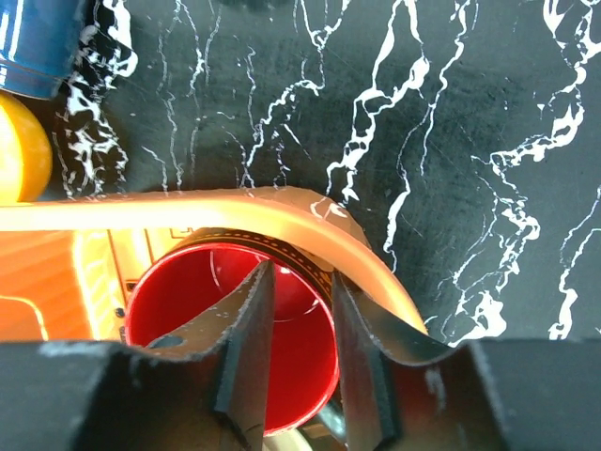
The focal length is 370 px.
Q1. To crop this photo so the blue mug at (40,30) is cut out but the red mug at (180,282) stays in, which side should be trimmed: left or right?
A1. Left

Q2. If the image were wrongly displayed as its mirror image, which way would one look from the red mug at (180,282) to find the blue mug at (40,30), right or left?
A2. Right

